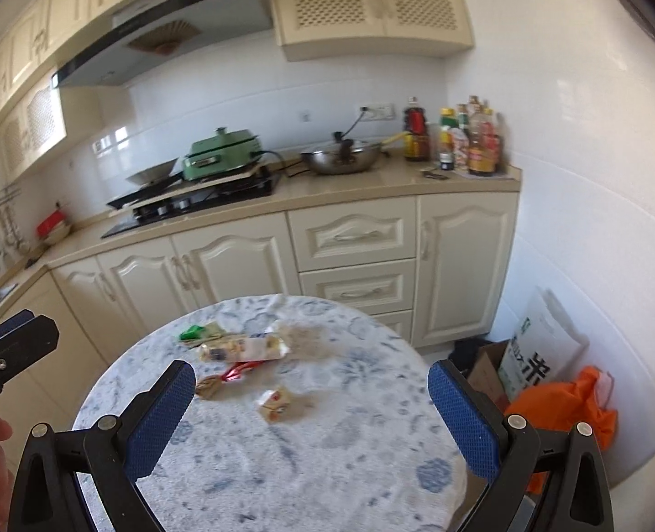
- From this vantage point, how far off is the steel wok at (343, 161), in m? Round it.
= 0.88
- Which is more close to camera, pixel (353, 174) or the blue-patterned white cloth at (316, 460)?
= blue-patterned white cloth at (316, 460)
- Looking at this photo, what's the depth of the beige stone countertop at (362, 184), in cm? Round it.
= 81
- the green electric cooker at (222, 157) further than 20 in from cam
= Yep.
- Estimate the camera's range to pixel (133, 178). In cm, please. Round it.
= 87
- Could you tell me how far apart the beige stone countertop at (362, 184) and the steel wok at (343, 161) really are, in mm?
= 132
